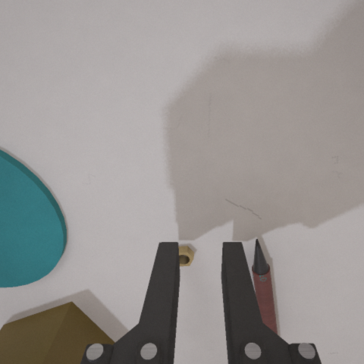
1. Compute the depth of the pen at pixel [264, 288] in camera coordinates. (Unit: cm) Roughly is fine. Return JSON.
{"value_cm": 15}
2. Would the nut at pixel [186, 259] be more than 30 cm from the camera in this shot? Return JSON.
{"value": false}
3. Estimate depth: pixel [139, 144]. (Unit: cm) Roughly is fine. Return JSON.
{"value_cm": 12}
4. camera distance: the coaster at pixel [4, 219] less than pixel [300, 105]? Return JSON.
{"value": false}
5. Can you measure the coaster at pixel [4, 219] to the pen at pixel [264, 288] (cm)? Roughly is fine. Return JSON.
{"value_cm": 13}
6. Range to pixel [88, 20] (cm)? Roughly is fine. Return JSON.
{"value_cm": 10}
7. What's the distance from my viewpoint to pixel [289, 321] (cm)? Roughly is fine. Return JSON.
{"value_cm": 18}
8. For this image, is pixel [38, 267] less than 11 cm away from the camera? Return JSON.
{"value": false}
